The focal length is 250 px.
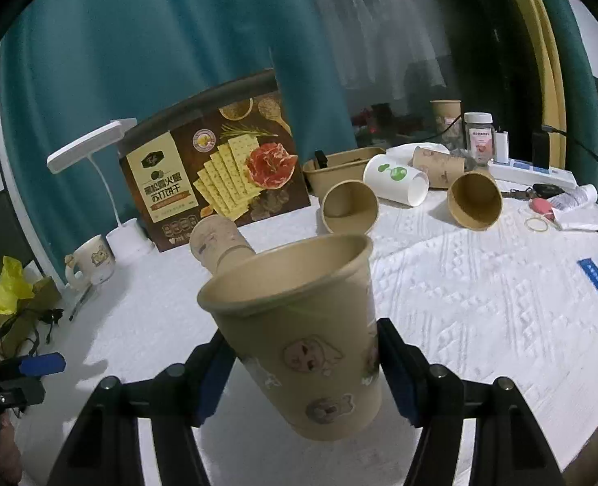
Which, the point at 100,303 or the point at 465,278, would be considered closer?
the point at 465,278

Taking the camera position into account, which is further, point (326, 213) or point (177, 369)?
point (326, 213)

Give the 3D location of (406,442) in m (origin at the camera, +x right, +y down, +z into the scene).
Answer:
(0.063, 0.115, 0.101)

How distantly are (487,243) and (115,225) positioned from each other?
75.7 cm

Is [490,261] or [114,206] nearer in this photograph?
[490,261]

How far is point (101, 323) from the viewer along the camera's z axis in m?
0.292

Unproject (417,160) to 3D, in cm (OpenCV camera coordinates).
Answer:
(18.5, -13.1, 34.6)

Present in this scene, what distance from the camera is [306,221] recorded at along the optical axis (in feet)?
1.314

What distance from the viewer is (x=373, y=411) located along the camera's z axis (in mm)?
95

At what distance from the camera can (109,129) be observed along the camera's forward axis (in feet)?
0.975

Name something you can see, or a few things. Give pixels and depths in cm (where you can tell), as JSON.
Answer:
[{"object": "brown paper cup", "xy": [302, 332], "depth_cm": 7.0}, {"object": "mug", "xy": [89, 261]}, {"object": "white tablecloth", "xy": [485, 308], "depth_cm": 15.8}, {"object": "white cup", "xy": [395, 179], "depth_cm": 32.7}]

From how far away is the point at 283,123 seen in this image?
0.384 m

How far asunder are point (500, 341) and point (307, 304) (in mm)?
167

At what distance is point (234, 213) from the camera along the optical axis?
17.62 inches

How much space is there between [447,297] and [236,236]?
236mm

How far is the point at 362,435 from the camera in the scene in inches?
4.48

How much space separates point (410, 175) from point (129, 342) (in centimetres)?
43.3

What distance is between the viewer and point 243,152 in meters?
0.398
